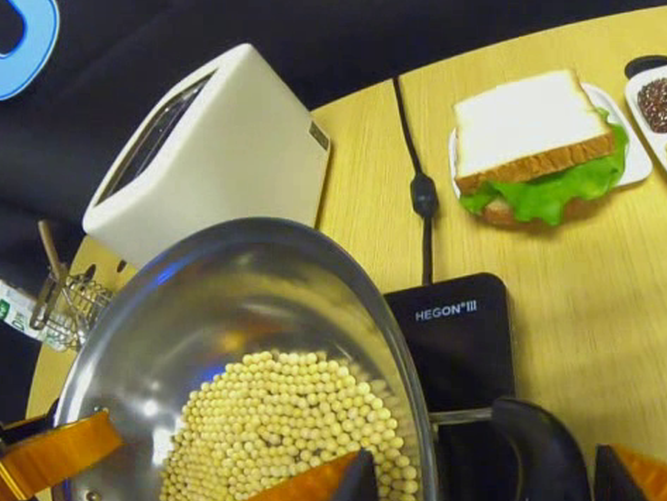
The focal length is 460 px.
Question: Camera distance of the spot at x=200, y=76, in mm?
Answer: 406 millimetres.

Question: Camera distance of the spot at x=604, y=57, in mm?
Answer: 342 millimetres.

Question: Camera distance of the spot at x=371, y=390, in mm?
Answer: 209 millimetres.

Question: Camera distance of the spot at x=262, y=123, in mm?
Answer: 385 millimetres.

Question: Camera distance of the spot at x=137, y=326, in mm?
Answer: 277 millimetres.

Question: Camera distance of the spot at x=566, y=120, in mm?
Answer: 251 millimetres.

